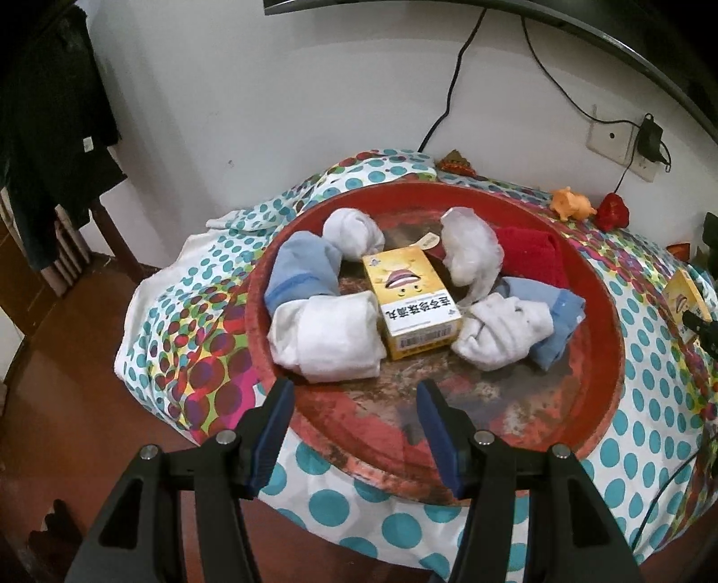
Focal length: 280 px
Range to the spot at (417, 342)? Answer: About 18.0 cm.
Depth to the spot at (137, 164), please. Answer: About 62.5 cm.
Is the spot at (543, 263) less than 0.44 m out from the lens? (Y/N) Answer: Y.
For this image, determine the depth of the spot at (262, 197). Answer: About 60.6 cm.
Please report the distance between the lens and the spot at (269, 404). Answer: About 9.6 cm.
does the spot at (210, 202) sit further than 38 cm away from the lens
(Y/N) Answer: Y.
